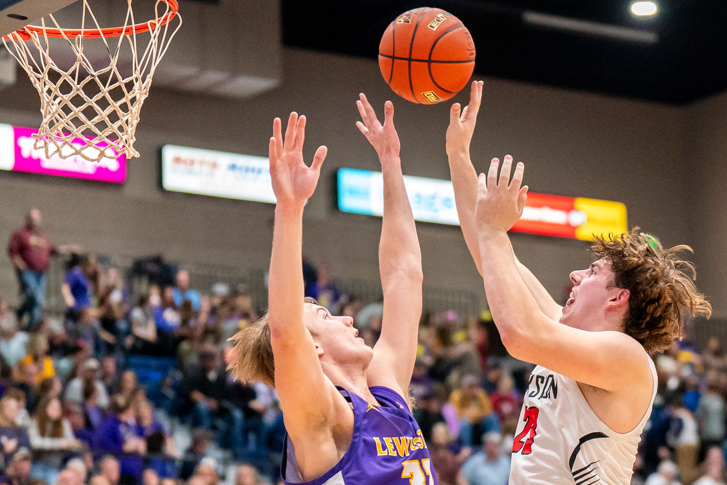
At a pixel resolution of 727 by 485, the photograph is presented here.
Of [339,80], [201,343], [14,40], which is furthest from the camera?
[339,80]

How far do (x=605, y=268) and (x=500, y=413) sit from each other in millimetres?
8858

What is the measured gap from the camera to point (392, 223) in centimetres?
409

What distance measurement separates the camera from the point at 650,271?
3.43 m

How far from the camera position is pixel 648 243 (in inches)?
140

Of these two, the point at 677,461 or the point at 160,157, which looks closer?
the point at 677,461

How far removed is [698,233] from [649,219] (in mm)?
1035

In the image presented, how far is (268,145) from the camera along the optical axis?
15.9m

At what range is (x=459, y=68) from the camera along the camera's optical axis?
4.43 m

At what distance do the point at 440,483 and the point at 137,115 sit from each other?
259 inches

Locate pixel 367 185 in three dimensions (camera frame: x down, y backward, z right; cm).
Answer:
(-97, -1627, 6)

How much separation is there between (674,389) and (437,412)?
3.91m

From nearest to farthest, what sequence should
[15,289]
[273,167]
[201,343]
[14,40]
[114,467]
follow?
1. [273,167]
2. [14,40]
3. [114,467]
4. [201,343]
5. [15,289]

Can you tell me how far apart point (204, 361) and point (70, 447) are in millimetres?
2154

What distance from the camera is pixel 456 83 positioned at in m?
4.42

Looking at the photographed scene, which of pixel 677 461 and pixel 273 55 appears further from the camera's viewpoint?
pixel 273 55

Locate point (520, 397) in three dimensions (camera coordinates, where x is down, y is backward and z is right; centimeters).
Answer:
(209, -1297, 212)

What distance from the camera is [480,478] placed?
406 inches

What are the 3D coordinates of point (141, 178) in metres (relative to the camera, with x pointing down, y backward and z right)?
(-0.98, -14.72, -3.41)

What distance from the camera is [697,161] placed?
760 inches

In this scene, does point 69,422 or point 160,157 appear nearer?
point 69,422

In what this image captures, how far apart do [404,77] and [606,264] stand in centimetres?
149

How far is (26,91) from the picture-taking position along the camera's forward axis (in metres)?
14.0
